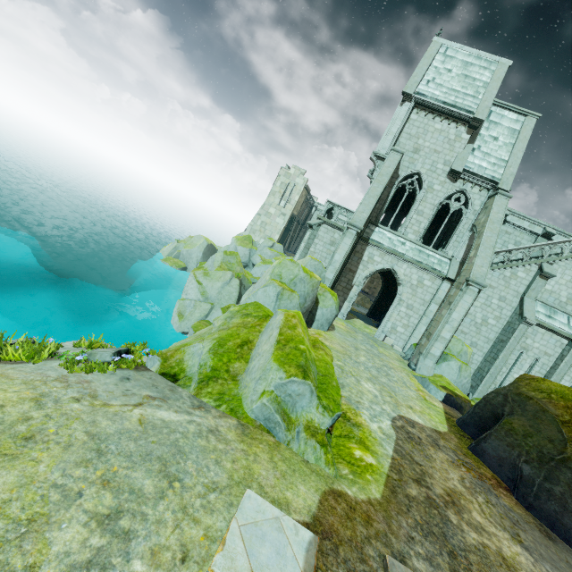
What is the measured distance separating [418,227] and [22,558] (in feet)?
71.8

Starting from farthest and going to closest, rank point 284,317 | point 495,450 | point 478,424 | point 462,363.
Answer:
point 462,363 > point 478,424 > point 495,450 > point 284,317

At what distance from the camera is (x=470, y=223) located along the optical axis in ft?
62.7

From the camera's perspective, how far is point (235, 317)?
917 centimetres

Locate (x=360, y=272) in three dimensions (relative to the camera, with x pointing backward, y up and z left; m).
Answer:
(-20.23, 0.98, -5.28)

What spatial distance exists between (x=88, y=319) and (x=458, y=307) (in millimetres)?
27829

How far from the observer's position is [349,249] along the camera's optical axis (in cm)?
1633

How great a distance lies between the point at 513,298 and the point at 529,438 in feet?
47.4

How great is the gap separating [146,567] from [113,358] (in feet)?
11.0

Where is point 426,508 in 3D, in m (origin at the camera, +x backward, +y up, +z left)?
(-5.41, -4.20, -2.66)

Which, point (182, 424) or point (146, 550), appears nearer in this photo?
point (146, 550)

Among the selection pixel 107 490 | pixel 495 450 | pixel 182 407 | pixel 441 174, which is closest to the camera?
pixel 107 490

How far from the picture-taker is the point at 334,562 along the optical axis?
11.0ft

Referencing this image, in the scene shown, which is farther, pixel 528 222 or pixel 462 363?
pixel 528 222

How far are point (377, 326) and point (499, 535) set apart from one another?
2159 cm

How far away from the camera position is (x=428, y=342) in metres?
16.0

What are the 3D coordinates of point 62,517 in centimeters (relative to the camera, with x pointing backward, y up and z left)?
(-258, -209, 202)

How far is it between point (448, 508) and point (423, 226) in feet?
58.0

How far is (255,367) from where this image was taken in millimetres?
6500

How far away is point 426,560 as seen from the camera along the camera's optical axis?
4215 mm

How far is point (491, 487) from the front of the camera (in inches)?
290

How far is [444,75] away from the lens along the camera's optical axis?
19.7m

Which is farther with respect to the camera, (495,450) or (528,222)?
(528,222)
